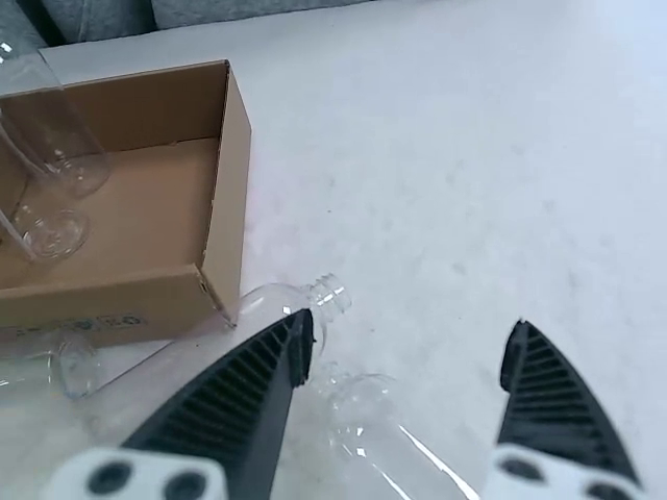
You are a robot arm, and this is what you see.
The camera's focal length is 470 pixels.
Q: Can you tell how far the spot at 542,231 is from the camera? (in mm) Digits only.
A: 241
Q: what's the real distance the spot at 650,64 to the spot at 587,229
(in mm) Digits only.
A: 149
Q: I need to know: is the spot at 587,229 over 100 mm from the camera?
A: yes
